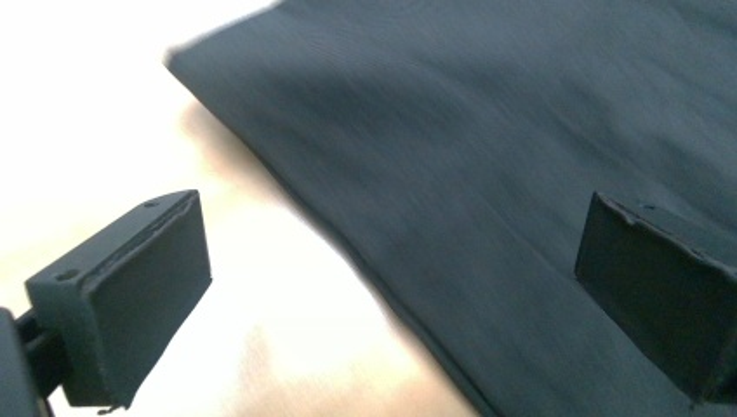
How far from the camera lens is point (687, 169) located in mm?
170

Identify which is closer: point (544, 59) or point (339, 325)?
point (339, 325)

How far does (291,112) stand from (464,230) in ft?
0.290

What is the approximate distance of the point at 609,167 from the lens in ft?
0.561

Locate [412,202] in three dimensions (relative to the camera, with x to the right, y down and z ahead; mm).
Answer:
(18, -3, 154)

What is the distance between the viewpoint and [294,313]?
131 millimetres

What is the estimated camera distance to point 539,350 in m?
0.131

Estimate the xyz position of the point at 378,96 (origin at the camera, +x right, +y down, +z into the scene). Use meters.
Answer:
(0.004, -0.050, 0.169)

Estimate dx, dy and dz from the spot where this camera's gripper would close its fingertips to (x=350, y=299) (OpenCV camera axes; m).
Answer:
(-0.016, 0.025, 0.022)

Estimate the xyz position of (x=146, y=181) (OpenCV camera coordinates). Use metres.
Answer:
(-0.087, -0.011, 0.147)

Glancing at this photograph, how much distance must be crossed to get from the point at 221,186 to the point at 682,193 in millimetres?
198

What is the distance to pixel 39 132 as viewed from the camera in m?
0.153

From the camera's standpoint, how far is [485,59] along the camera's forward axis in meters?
0.188

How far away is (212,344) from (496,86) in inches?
6.50

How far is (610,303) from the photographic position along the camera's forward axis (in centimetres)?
7.9

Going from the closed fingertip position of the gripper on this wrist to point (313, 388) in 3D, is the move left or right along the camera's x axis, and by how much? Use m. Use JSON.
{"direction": "left", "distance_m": 0.027}

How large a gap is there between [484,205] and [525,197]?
0.064 feet

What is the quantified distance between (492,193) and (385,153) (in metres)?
0.048

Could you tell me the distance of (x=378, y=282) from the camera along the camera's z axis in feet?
0.453

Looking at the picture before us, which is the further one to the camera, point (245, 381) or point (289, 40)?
point (289, 40)

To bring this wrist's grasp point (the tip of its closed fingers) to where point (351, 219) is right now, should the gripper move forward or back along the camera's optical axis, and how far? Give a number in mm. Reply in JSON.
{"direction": "forward", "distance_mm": 34}

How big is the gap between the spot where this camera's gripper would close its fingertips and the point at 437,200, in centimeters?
4.7

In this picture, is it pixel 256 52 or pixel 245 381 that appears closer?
pixel 245 381

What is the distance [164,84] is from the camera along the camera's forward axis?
16.7 cm

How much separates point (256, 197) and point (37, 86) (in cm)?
11.2
